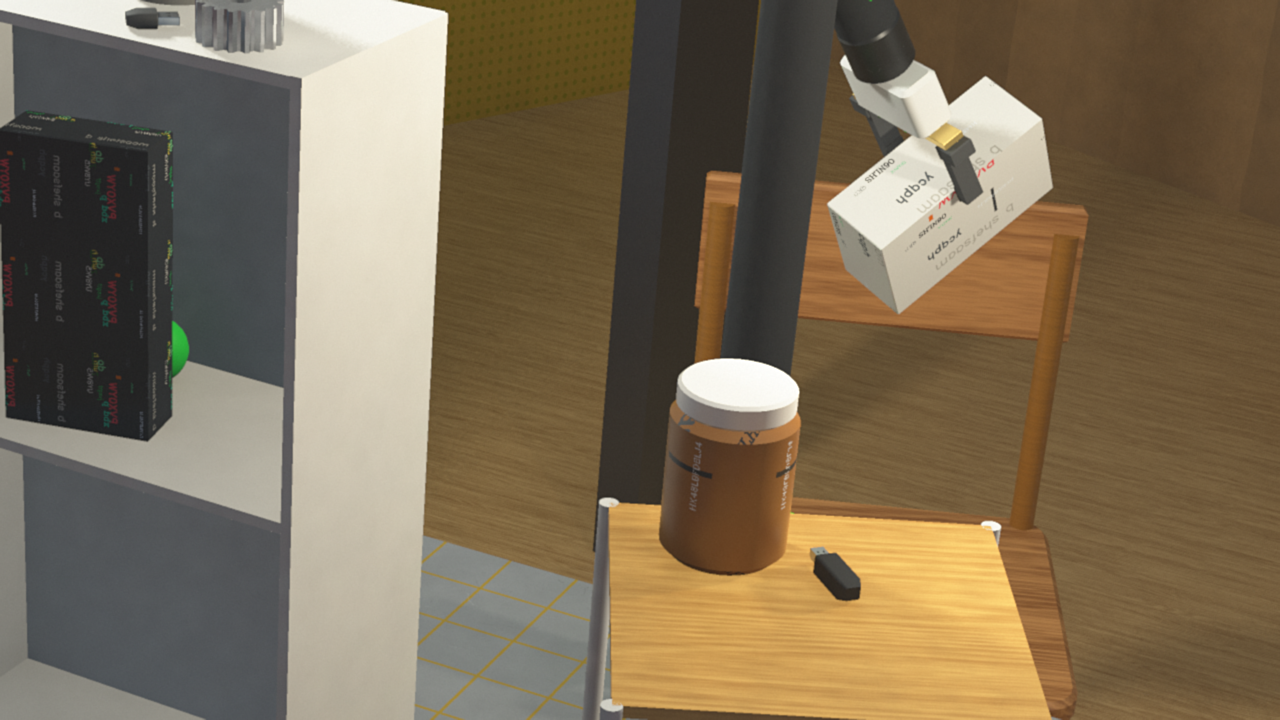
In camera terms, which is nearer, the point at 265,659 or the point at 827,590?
the point at 827,590

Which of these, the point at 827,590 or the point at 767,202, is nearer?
the point at 827,590

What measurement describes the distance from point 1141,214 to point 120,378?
4039mm

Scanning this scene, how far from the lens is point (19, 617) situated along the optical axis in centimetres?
175.9

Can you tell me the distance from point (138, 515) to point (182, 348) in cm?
16.7

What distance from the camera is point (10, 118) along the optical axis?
161.5 cm

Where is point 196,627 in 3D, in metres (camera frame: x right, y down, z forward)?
(-0.301, 0.182, 1.701)

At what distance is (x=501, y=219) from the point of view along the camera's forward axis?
16.287ft

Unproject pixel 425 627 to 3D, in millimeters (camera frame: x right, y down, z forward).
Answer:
(-161, 201, 1878)

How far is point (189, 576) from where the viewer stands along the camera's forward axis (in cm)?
168.7

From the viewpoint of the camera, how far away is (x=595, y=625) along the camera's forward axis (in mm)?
1469

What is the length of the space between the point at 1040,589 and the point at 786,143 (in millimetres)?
1229

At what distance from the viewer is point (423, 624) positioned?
188.2cm

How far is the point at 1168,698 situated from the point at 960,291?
949 mm

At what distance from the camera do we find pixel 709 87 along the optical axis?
3.53 metres

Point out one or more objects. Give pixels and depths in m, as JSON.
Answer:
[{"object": "plug", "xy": [150, 18], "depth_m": 1.375}, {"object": "gear", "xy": [239, 24], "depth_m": 1.350}]

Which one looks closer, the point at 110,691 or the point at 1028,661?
the point at 1028,661

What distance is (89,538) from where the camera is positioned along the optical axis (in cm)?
171.5
